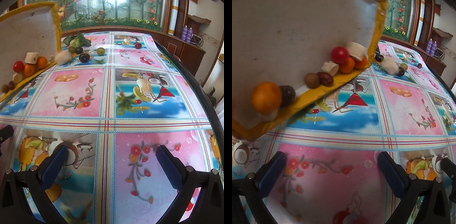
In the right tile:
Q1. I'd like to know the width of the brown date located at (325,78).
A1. 2.2 centimeters

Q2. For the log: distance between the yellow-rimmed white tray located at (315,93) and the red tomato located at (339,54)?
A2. 6.8 centimeters

